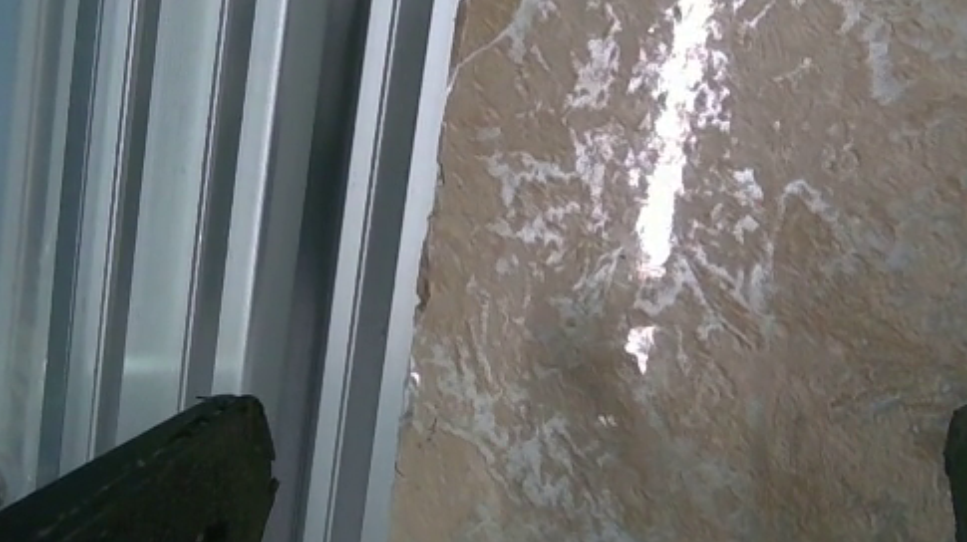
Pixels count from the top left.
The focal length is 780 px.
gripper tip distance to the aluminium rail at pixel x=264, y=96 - 0.098 m
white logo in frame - No
